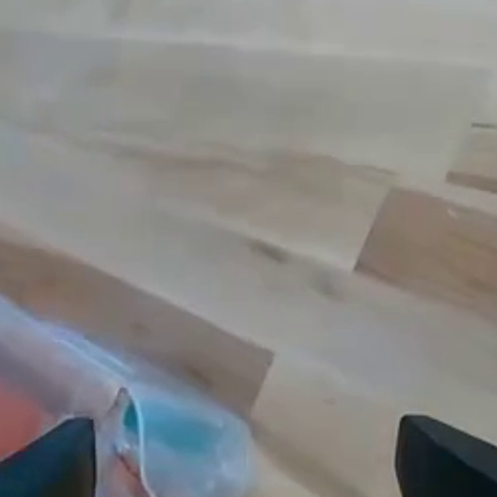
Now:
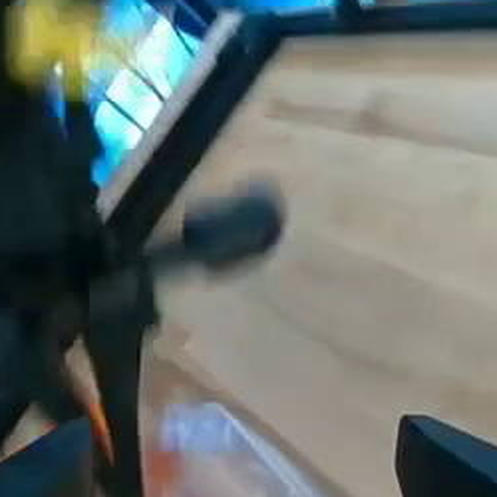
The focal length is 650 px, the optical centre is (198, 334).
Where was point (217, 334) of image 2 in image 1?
[15, 184]
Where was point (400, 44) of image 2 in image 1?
out of view
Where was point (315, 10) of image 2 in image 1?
out of view
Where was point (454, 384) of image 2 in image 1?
[273, 156]
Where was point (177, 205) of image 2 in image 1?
out of view
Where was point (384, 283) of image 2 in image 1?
[181, 68]
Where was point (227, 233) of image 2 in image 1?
moved
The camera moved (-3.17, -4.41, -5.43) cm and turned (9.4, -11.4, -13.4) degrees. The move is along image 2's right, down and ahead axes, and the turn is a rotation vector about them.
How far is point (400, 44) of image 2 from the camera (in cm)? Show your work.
Match in image 1: out of view, so can't triangulate
Depth by eye ~ 52.8 cm
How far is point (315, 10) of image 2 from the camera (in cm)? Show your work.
Match in image 1: out of view, so can't triangulate
Depth by eye ~ 62.5 cm
